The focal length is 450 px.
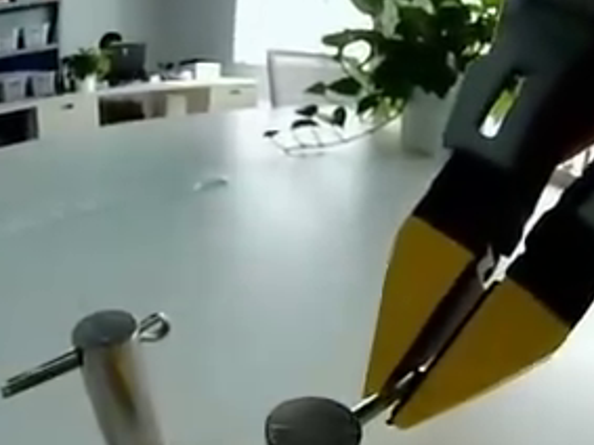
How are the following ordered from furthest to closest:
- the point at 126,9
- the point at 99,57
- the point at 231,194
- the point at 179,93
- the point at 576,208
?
1. the point at 126,9
2. the point at 179,93
3. the point at 99,57
4. the point at 231,194
5. the point at 576,208

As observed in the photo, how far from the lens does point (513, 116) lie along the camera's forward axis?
0.105 metres

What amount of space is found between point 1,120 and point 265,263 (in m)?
4.859

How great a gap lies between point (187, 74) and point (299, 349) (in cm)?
391.2

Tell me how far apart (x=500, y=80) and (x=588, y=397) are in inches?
6.73

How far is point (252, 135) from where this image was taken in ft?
2.574

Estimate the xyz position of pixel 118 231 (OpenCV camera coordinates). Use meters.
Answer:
(-0.145, 0.004, 0.343)

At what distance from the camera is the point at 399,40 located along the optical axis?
677 mm

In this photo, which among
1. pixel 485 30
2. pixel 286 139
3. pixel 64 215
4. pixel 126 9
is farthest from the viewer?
pixel 126 9

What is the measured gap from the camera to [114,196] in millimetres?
434

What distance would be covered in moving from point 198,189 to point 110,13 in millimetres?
5404

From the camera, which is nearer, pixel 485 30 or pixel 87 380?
pixel 87 380

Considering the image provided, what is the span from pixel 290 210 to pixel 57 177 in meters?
0.325

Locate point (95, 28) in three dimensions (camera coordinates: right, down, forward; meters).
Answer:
(-2.355, -2.442, 4.619)

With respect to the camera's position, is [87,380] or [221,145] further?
[221,145]

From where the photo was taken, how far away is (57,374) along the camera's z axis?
3.86 inches

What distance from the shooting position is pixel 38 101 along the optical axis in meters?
2.341

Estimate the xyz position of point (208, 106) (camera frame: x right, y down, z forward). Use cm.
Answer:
(-65.2, -89.7, 325.2)

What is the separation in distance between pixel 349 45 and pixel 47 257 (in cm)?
54.9

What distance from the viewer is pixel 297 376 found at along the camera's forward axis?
0.191 metres

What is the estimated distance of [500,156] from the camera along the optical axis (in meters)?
0.104

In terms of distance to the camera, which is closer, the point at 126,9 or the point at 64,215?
the point at 64,215

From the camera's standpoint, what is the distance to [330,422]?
0.085 m
